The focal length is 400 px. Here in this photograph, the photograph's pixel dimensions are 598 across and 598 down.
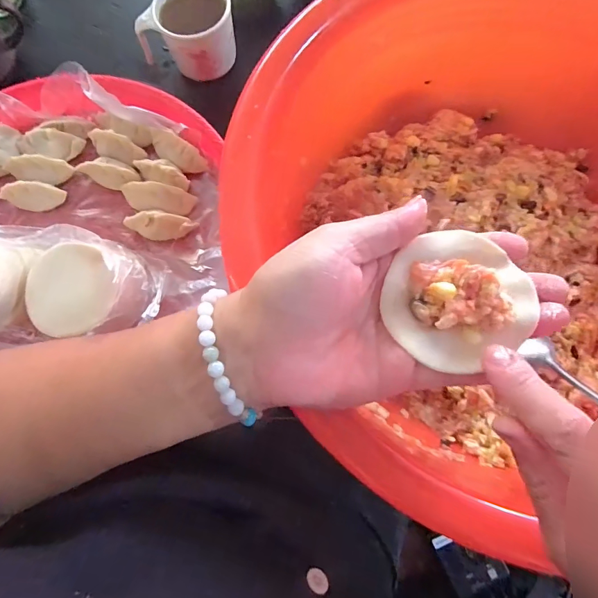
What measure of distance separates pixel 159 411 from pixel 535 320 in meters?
0.186

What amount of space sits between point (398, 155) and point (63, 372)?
29.4 cm

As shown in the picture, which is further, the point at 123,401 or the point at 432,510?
the point at 432,510

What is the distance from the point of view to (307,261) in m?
0.180

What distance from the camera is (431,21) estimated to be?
1.073 ft

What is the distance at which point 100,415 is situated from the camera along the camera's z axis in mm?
199

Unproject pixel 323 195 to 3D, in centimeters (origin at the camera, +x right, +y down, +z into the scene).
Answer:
(2.2, -9.6, 35.8)

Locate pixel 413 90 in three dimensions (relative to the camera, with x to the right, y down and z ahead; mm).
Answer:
(110, -202, 374)

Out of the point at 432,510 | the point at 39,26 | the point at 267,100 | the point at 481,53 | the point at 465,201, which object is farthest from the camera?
the point at 39,26

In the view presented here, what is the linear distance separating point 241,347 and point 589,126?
15.78 inches

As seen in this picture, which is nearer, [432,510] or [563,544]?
[563,544]

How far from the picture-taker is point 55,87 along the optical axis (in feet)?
1.162

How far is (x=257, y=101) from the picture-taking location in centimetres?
25.9

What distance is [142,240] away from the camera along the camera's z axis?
0.382m

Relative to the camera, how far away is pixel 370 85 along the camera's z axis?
0.347m

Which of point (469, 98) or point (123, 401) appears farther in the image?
point (469, 98)

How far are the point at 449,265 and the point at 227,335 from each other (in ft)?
0.382

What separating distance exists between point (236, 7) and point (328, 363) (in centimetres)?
41.6

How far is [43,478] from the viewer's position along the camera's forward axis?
0.213m

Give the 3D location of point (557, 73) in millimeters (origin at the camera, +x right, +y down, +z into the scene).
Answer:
(236, -207, 359)

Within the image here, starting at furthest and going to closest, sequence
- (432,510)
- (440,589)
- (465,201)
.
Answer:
(440,589), (465,201), (432,510)

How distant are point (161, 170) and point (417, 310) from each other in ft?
0.900

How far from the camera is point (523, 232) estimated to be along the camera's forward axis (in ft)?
1.051
